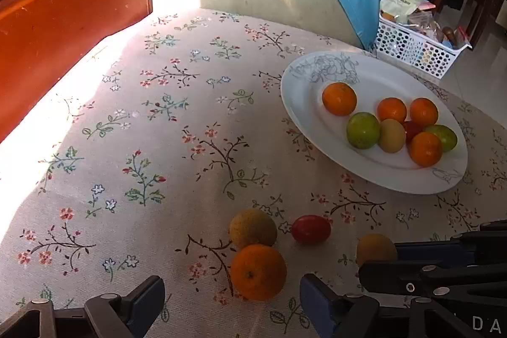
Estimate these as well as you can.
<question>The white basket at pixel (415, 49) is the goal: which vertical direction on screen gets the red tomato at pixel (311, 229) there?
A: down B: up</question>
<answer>B</answer>
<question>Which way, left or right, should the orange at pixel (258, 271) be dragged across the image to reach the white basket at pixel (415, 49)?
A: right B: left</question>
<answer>A</answer>
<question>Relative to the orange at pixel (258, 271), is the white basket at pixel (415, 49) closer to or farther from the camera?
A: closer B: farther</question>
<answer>B</answer>
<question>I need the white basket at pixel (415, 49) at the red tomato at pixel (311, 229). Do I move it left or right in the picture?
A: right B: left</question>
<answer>B</answer>
